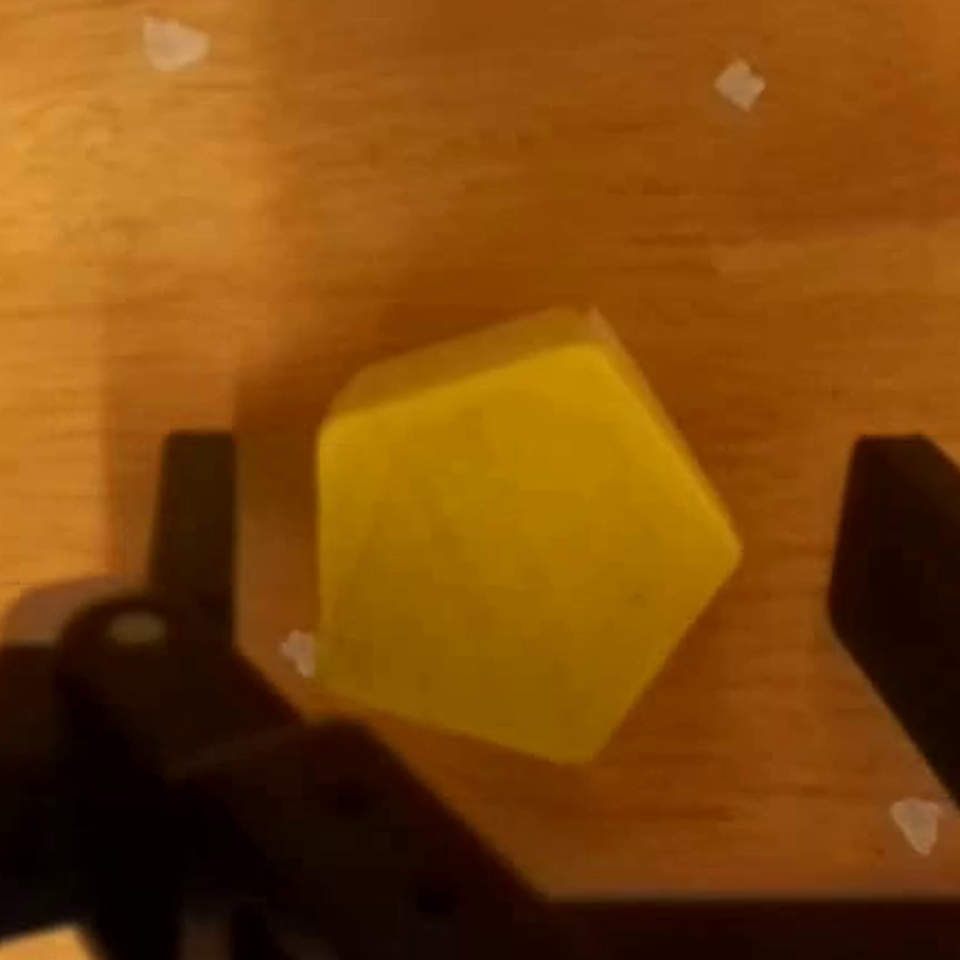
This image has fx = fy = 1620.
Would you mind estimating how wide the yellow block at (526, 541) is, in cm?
4.3
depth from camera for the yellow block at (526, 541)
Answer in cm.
16.7
